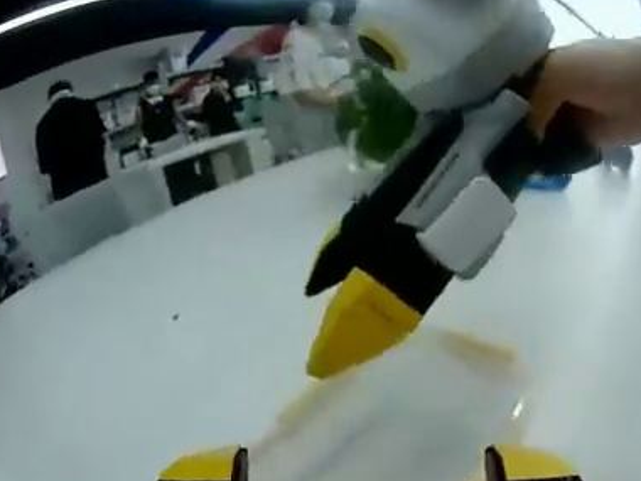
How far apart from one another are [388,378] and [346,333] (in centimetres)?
17.9

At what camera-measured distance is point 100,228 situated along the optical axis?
2.843 ft

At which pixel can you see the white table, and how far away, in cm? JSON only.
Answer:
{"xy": [120, 350], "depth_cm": 39.3}

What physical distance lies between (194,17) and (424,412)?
4994mm

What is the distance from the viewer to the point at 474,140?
0.123m

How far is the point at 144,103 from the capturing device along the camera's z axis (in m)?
3.425

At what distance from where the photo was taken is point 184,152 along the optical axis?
9.118ft

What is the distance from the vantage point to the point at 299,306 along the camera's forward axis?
413 mm

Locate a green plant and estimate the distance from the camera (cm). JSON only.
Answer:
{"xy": [375, 117], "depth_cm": 67.8}

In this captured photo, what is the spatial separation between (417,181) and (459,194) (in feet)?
0.211

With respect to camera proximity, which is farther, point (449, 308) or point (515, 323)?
point (449, 308)

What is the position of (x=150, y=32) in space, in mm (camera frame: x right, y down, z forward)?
(-2208, -2666, 3624)

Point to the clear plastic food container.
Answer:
[398,443]

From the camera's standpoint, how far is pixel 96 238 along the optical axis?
33.79 inches

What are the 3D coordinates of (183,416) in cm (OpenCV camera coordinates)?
(-13.0, 15.3, 28.1)

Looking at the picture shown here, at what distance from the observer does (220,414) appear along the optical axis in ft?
0.913

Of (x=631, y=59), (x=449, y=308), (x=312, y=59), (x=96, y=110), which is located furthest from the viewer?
(x=96, y=110)

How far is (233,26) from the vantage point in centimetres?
442.4

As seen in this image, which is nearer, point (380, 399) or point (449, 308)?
point (380, 399)

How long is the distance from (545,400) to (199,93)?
15.765 feet
